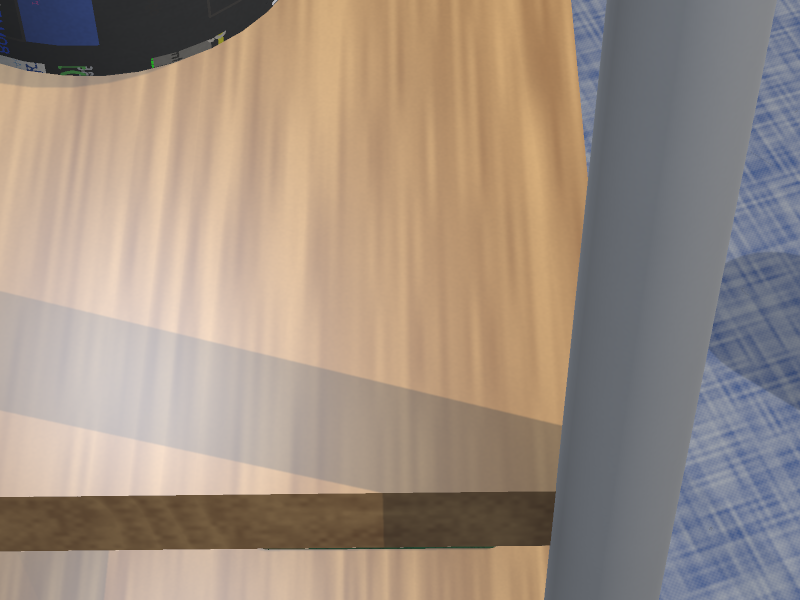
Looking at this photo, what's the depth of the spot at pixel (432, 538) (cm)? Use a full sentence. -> In this image, the depth of the spot at pixel (432, 538) is roughly 33.4cm.
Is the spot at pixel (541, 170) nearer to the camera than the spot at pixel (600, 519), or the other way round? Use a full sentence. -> Checking the spot at pixel (600, 519) against the spot at pixel (541, 170), the one with less depth is the spot at pixel (600, 519).
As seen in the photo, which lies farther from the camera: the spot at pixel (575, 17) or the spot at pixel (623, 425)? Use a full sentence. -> Comparing how far the spot at pixel (575, 17) and the spot at pixel (623, 425) are from the camera, the farther is the spot at pixel (575, 17).
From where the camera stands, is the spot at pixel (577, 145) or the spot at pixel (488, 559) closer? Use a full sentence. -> Of the two, the spot at pixel (577, 145) and the spot at pixel (488, 559), the one nearest the camera is the spot at pixel (577, 145).
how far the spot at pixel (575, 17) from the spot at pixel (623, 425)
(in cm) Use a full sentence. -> From the spot at pixel (575, 17) to the spot at pixel (623, 425) it is 72.0cm.
